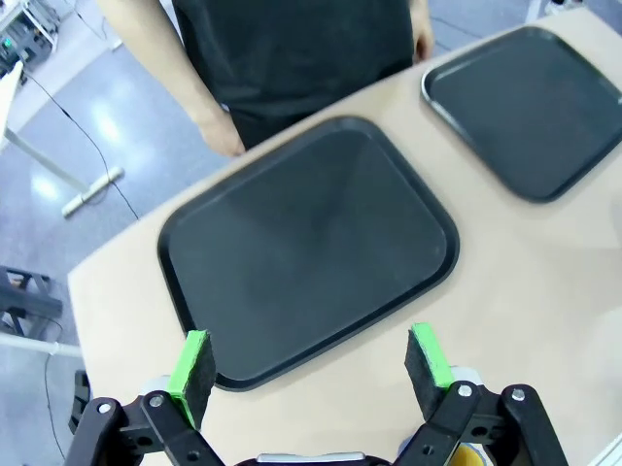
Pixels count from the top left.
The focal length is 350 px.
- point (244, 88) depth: 50.6 centimetres.
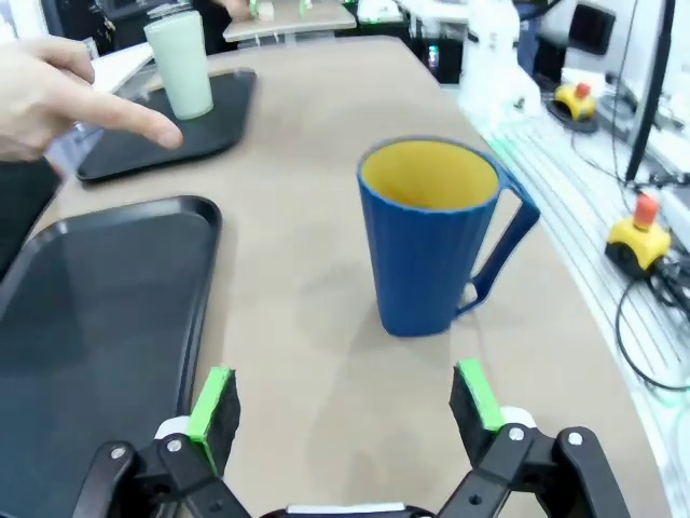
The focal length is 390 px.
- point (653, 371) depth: 35.8 centimetres.
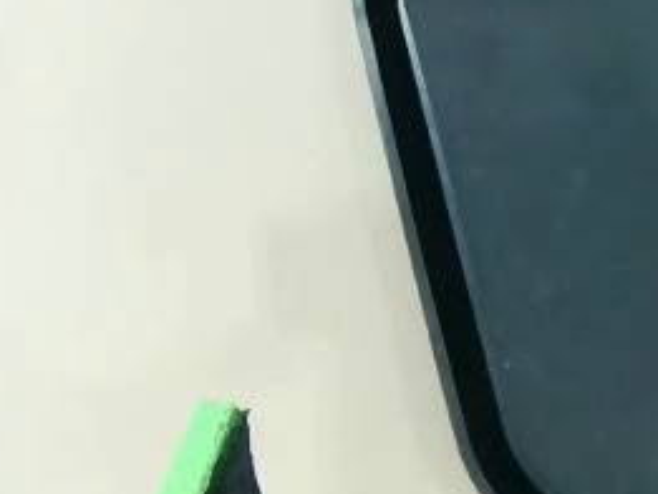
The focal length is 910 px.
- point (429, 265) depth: 28.9 centimetres.
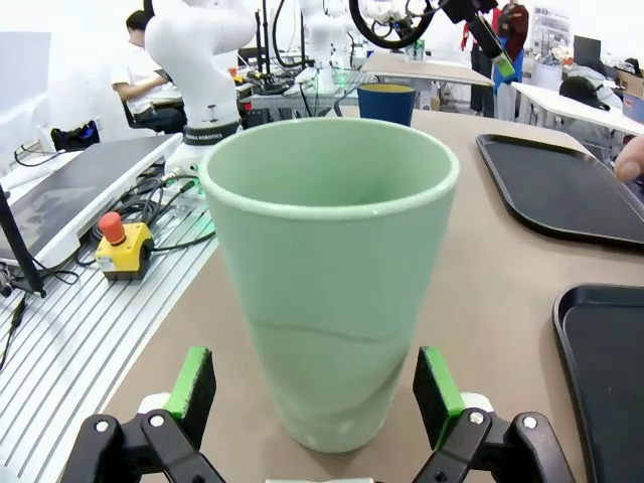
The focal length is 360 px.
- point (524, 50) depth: 375.4 centimetres.
